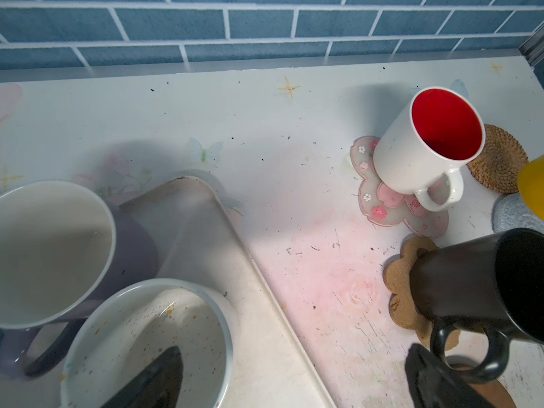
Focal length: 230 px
* **closer to TCP (the brown paw-print coaster @ [404, 315]/the woven rattan coaster @ [497, 166]):** The brown paw-print coaster
* **TCP lateral offset to the pink flower coaster @ [388, 207]:** Right: 12 cm
* **the pink flower coaster @ [388, 207] forward distance from tips along the approach axis:** 20 cm
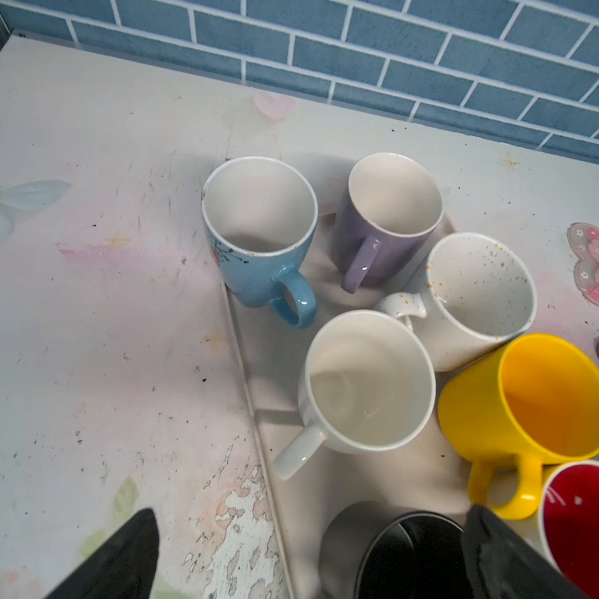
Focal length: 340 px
* **TCP lateral offset to the tray @ [417, 475]:** Right: 9 cm
* **the handle @ [367, 252] forward distance from tips along the approach axis:** 21 cm
